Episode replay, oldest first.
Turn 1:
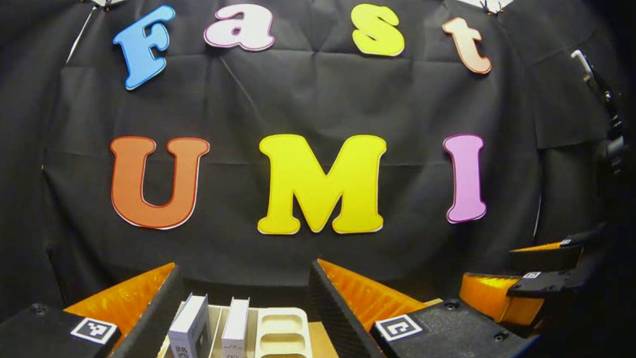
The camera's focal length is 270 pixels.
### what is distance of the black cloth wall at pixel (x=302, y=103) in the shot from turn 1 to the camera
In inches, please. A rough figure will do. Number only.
25

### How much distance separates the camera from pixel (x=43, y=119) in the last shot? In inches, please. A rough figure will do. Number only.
16

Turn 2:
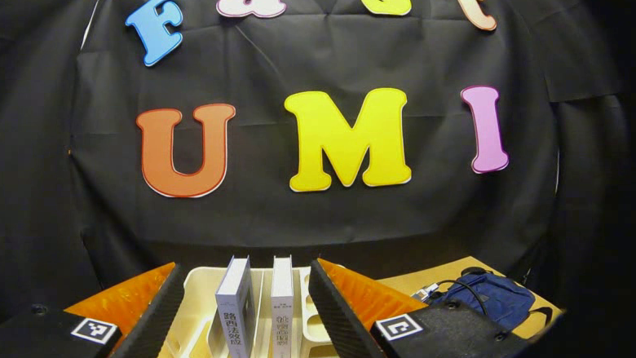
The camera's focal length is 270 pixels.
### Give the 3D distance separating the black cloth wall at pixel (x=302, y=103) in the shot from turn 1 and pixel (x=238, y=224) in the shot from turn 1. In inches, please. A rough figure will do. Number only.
15

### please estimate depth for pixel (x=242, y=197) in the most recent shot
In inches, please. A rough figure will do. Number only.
25

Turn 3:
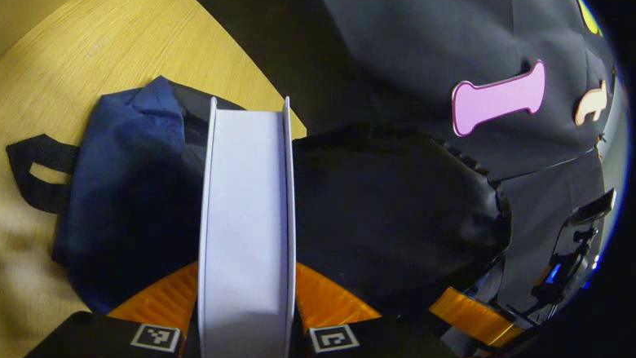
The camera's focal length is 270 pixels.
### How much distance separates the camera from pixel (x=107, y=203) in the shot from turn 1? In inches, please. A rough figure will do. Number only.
20

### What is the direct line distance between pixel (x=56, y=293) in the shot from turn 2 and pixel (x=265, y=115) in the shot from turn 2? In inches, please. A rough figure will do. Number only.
35

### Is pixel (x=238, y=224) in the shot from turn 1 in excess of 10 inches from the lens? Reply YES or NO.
YES

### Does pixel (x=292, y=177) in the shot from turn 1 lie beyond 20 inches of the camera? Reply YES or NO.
YES

